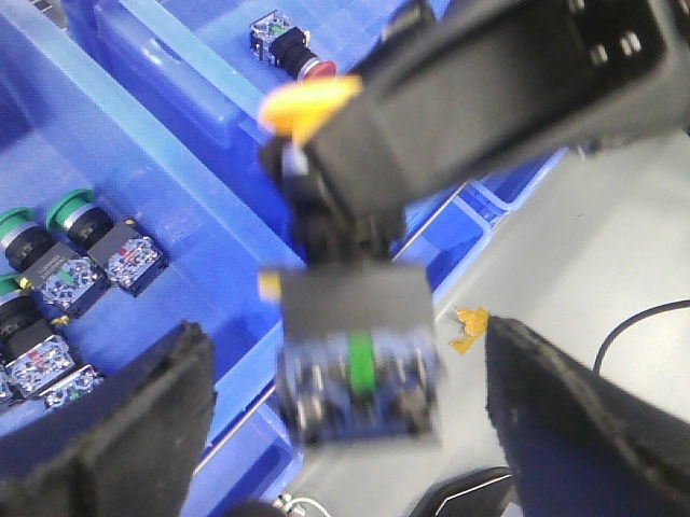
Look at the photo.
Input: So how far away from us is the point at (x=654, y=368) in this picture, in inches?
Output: About 48.8 in from the camera.
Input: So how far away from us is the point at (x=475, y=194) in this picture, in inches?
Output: About 37.3 in from the camera.
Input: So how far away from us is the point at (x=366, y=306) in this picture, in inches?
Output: About 5.2 in from the camera.
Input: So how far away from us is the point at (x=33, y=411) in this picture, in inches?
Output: About 13.4 in from the camera.
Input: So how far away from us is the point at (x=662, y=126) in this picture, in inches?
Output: About 4.1 in from the camera.
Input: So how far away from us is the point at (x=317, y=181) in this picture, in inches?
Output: About 4.9 in from the camera.
